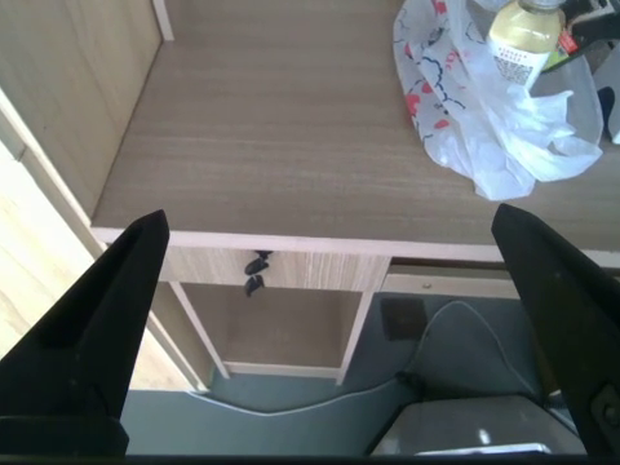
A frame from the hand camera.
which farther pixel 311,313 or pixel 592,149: pixel 311,313
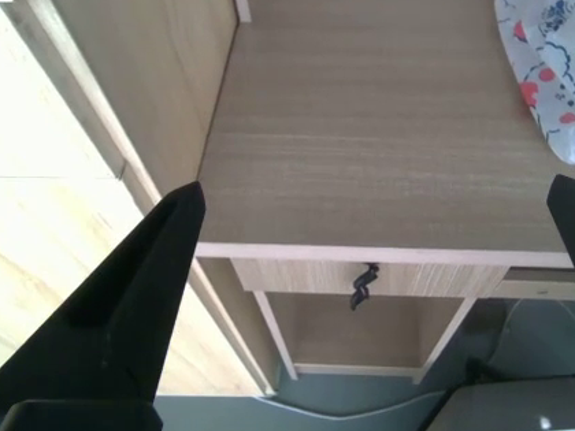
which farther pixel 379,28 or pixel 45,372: pixel 379,28
